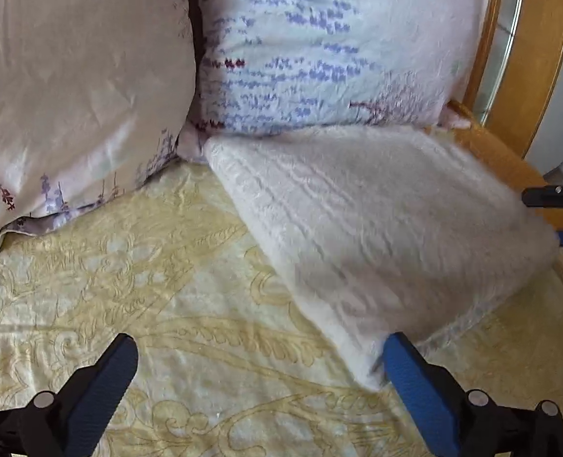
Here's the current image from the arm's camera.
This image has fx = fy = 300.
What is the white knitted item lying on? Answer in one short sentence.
It is lying on the bedspread.
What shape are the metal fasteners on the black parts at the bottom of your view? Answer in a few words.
Small and round.
Depth of the spot at (462, 96) from the viewer? No need to be exact.
588 mm
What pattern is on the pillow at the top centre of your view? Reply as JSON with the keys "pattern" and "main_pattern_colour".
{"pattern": "floral", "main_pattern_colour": "purple"}
The spot at (327, 321) or the spot at (123, 257): which one is farther away from the camera?
the spot at (123, 257)
how far away is the yellow bedspread at pixel (175, 306) from the camera in this shot
No need to be exact.
176 mm
The spot at (363, 389) is how far from the yellow bedspread at pixel (175, 306)? No need to be exact.
125 mm
